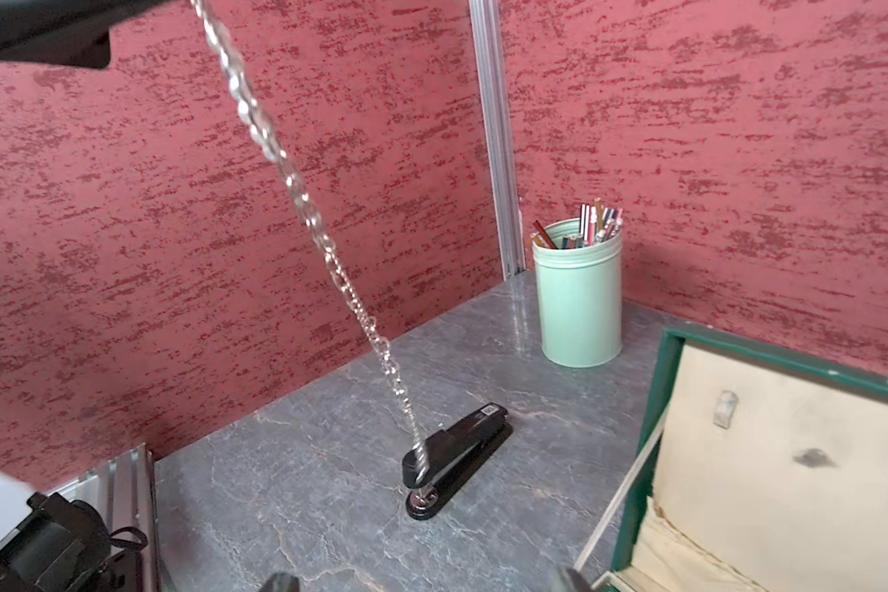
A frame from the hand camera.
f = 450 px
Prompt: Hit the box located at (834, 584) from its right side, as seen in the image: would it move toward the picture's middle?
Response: Yes

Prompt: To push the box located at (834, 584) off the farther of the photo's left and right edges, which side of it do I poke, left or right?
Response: Right

